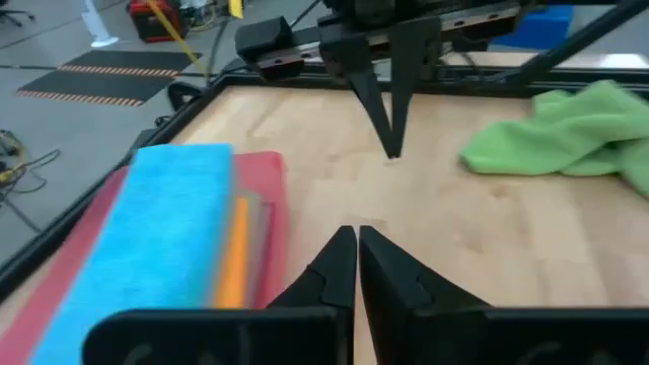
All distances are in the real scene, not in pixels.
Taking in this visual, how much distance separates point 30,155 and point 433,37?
9.702 feet

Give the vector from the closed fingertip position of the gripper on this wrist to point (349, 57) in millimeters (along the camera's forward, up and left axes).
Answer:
(84, 95, -3)

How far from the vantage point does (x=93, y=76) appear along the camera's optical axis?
3196 mm

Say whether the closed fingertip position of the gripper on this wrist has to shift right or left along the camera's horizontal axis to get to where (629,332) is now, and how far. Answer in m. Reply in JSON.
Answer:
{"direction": "right", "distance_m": 0.023}

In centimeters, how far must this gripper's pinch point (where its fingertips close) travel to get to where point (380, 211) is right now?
25.9

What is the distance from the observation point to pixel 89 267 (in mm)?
210

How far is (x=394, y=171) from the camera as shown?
40.9 cm

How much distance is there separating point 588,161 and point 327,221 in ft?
0.998

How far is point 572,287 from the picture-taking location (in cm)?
27.7

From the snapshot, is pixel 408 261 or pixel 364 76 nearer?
pixel 408 261

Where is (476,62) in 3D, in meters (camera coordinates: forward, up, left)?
(0.565, 0.214, -0.258)

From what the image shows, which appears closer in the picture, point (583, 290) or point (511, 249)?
point (583, 290)

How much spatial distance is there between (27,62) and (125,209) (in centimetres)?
464.3

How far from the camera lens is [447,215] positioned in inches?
13.75

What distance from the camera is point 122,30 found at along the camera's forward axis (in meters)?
3.970

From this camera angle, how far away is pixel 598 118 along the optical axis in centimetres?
35.0

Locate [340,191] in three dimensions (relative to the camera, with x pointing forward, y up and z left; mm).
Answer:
(394, -6, -16)

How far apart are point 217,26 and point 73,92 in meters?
1.681

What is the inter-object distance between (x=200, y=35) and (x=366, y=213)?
13.242 ft

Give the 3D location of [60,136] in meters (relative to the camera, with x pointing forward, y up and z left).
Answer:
(2.417, 0.368, 1.986)

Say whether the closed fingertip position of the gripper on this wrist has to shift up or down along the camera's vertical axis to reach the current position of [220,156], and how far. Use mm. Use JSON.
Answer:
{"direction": "up", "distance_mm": 45}

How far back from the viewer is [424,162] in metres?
0.416

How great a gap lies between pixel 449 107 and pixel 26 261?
1.868ft

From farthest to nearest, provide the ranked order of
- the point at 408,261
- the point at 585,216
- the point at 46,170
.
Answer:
1. the point at 46,170
2. the point at 585,216
3. the point at 408,261

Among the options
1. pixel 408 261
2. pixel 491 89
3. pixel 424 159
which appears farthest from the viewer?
pixel 491 89

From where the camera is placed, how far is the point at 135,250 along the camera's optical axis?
0.708 feet
